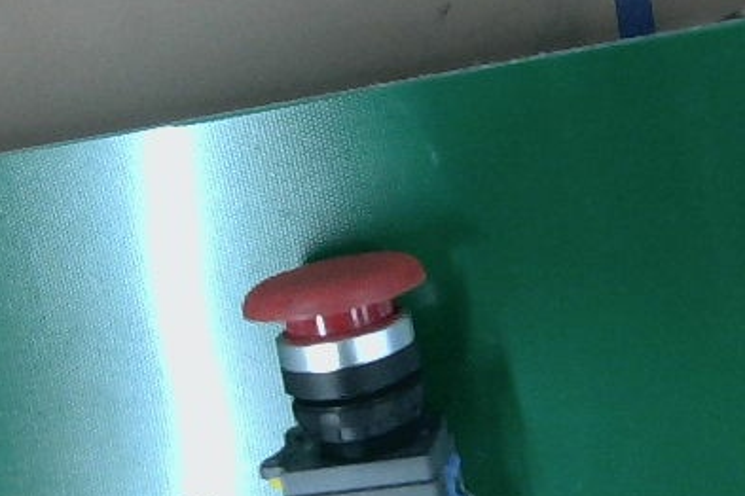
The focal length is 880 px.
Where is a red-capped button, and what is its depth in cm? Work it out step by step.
Location: (334, 298)
Opposite edges: (243, 313), (421, 283)
Size in the image = sqrt((421 - 243)^2 + (313 - 283)^2) = 181 px
Actual size ≈ 3.9 cm
Distance from the camera = focal length * actual size / size in the image = 880 * 3.9 / 181 = 19.0 cm
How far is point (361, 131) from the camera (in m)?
0.205
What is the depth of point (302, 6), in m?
0.276
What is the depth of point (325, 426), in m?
0.184
